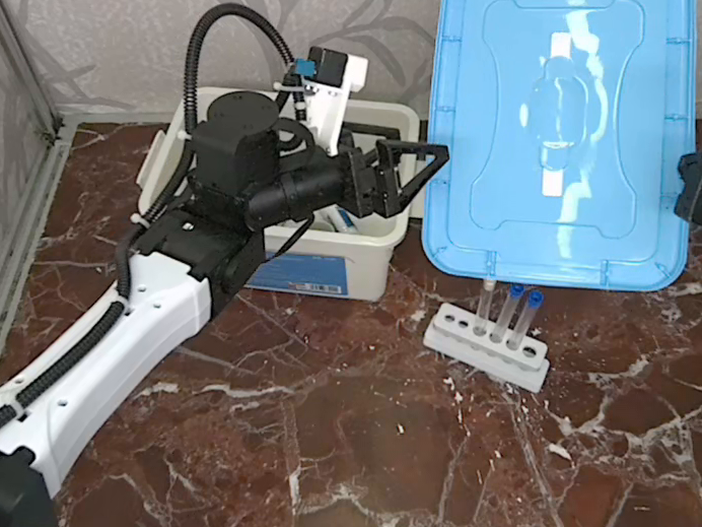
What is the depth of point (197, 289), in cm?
55.5
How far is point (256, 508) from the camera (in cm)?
85.4
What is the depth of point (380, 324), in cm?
100.7
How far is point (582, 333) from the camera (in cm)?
100.2
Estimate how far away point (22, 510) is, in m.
0.413
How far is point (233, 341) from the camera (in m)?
0.991
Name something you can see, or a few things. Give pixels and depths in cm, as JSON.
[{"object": "white test tube rack", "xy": [519, 358], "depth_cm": 92.4}]
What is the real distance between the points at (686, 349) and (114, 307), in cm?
76.6
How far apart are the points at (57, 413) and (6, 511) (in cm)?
6.3
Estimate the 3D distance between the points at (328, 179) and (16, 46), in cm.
71.7
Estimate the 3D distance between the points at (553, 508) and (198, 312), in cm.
52.3
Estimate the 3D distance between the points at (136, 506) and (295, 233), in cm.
40.2
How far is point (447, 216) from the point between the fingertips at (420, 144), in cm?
7.9
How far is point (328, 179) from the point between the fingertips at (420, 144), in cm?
11.4
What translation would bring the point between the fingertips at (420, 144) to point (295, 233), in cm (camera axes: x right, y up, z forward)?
-12.1, -8.5, -1.7
